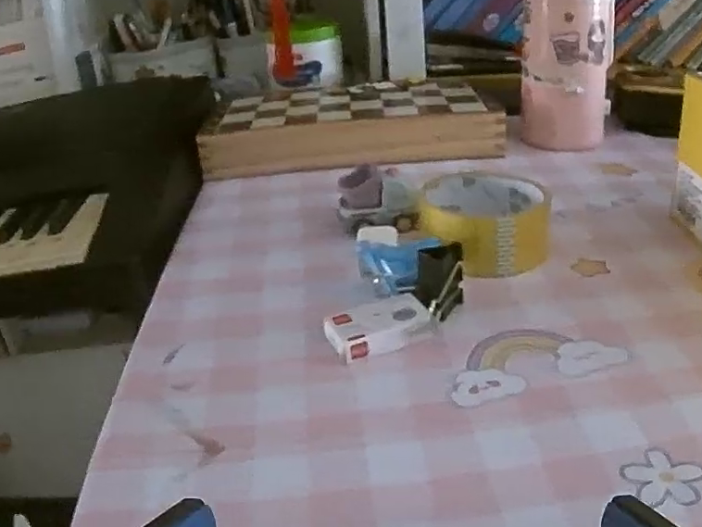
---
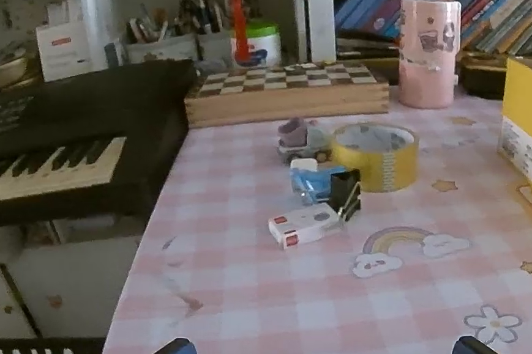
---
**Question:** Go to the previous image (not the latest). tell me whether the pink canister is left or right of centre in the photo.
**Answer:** Right.

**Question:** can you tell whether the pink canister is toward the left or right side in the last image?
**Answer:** Right.

